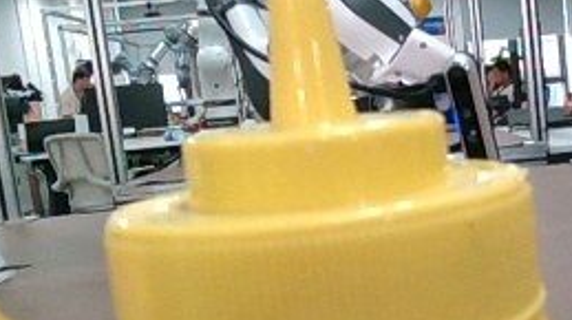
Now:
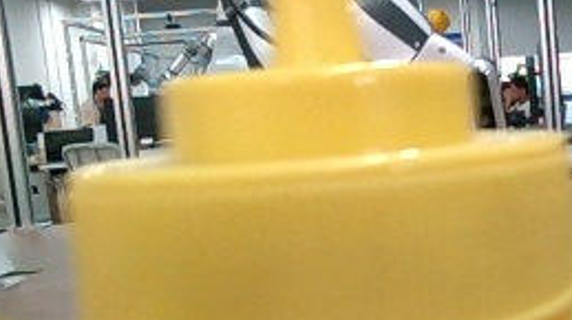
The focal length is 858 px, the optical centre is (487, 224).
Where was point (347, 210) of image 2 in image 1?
[360, 249]
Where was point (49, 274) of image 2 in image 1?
[40, 269]
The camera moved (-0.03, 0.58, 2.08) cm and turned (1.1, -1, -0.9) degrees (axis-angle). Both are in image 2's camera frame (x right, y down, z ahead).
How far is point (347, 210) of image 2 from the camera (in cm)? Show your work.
In image 1: (360, 249)
Lens distortion: small
Corrected for the turn = (360, 249) rotated by (-1.1, 1, 0.9) degrees = (375, 264)
Shift in y = 264 − 210 = 54 px
Pixels from centre = 264 − 224 = 40 px
Depth = (focal length × move down − pixels from centre × move ahead) ÷ shift = (858 × 0.58 − 40 × 2.08) ÷ 54 = (497.64 − 83.2) ÷ 54 = 414.44 ÷ 54 = 7.7 cm
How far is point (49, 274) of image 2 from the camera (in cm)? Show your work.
In image 1: (40, 269)
Lens distortion: small
Corrected for the turn = (40, 269) rotated by (-1.1, 1, 0.9) degrees = (58, 278)
Shift in x = 58 − 49 = 9 px, too small to triangulate
Depth ≈ 107.3 cm
